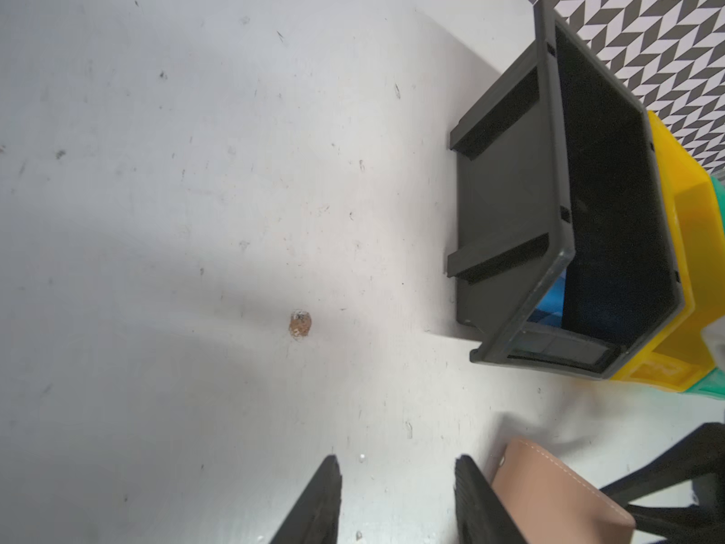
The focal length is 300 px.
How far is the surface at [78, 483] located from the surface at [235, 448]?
4.6 centimeters
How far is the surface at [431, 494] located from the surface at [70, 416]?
15.4 centimeters
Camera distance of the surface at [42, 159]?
12.1 centimeters
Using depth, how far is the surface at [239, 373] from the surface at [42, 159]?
10.1 centimeters
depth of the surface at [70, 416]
10.5 centimeters
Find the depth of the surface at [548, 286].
13.2 centimeters
